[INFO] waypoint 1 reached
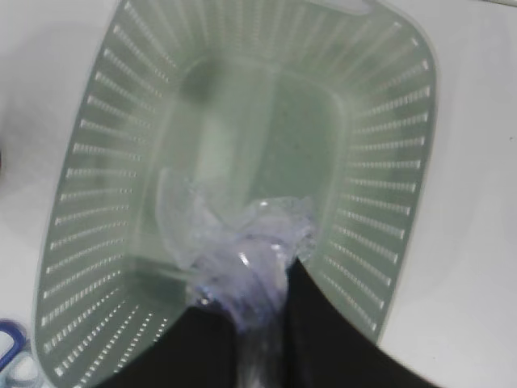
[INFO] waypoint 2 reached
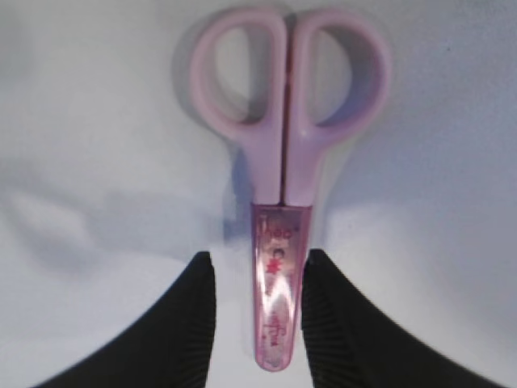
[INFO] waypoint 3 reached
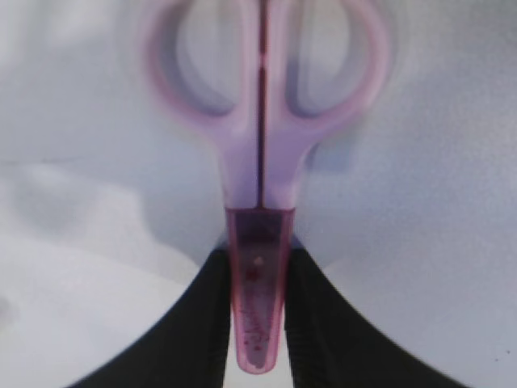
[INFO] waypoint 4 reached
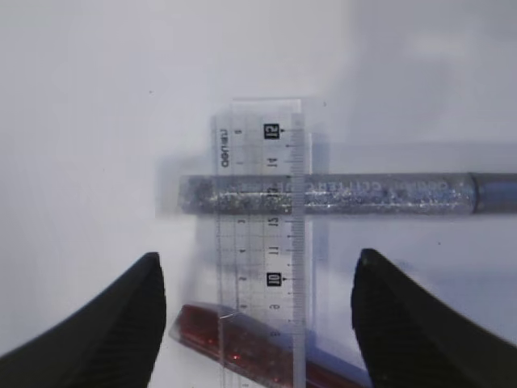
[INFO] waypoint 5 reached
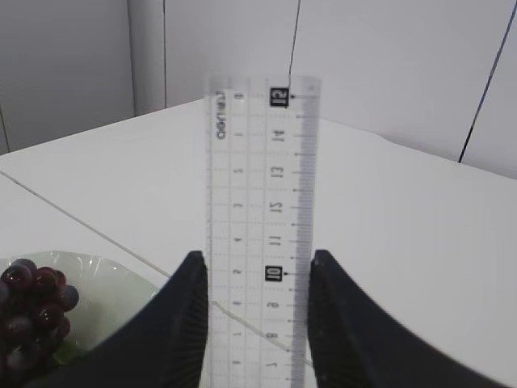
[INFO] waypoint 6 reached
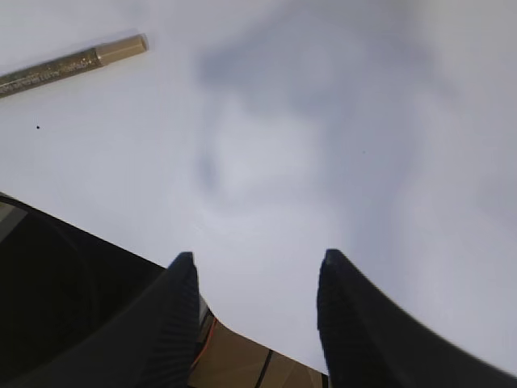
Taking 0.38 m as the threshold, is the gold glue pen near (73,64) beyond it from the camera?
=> no
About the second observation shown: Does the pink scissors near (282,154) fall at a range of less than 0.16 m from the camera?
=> yes
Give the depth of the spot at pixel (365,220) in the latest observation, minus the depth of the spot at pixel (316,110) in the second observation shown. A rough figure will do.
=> 0.19 m
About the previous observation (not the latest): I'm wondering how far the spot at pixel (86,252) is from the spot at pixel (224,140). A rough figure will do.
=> around 0.39 m
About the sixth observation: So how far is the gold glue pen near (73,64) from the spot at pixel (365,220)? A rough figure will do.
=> around 0.24 m
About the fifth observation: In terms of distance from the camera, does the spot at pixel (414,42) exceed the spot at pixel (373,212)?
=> yes
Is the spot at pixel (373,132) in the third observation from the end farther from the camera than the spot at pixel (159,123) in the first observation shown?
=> no
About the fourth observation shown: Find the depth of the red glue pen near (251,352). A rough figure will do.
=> around 0.14 m
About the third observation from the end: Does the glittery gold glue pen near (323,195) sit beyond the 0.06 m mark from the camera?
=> yes
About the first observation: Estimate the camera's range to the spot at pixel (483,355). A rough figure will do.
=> around 0.28 m
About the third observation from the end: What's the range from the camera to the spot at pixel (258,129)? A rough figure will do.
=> around 0.13 m
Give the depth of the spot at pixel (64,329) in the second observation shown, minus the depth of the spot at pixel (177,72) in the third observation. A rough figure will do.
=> 0.06 m
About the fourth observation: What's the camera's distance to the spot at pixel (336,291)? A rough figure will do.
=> around 0.15 m
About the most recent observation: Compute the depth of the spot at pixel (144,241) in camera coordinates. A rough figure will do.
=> around 0.31 m
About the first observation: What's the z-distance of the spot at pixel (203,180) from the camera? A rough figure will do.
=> around 0.26 m
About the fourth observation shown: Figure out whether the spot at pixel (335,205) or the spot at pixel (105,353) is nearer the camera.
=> the spot at pixel (105,353)
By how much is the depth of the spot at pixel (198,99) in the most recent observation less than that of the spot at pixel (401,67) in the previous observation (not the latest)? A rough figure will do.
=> 0.50 m
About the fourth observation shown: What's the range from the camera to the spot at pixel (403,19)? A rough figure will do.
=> around 0.13 m
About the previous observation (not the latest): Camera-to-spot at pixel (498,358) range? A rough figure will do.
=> around 0.36 m
